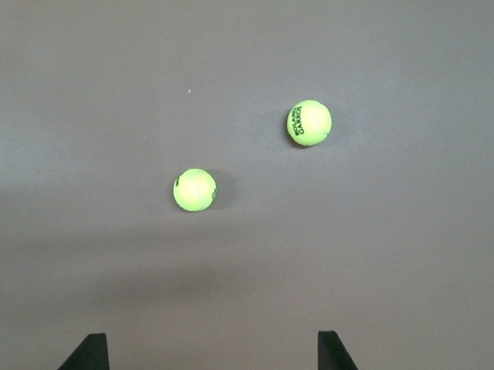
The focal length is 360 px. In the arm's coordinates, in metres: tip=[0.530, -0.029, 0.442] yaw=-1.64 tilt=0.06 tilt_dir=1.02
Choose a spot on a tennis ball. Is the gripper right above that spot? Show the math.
Tennis ball: pixel (194, 187)
Where the gripper would land: (241, 219)
Gap right in the image ≈ -0.069 m
Gap up in the image ≈ 0.057 m
Image right, in the arm's axes = (cos(yaw), sin(yaw)) = (cos(-1.64), sin(-1.64)) = (-0.069, -0.998)
Image up, in the arm's axes = (-sin(yaw), cos(yaw)) = (0.998, -0.069)
Move = gap right × image right + gap up × image up = -0.069 × (-0.069, -0.998) + 0.057 × (0.998, -0.069) = (0.062, 0.065) m
Goal = tip + move = (0.530, -0.029) + (0.062, 0.065) = (0.592, 0.036) m
Distance to move = √(0.062² + 0.065²) = 0.090 m
Lined up (within 0.02 m)? 0.090 ≥ 0.02, so no
